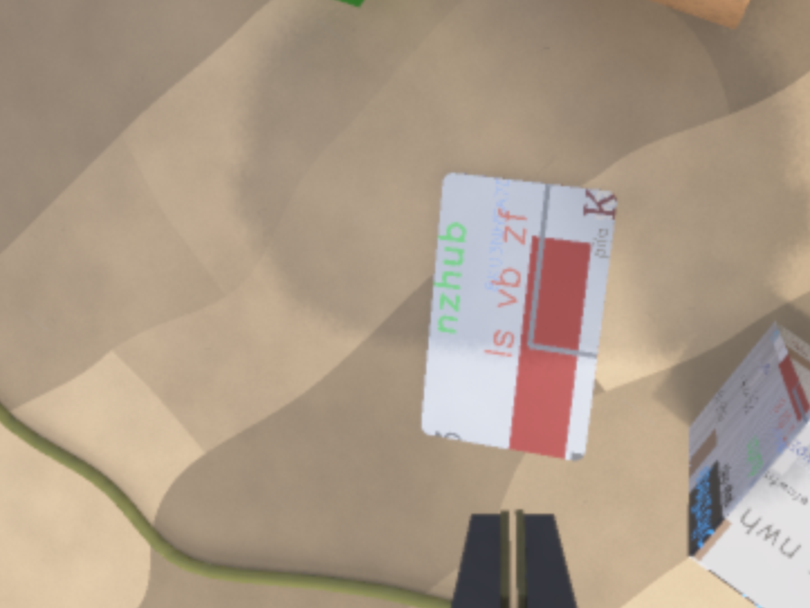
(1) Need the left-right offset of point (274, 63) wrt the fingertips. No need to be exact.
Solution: Left by 3 inches
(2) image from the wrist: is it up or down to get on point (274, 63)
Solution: Up
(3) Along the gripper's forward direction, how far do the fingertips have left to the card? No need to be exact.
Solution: Approx. 6 inches
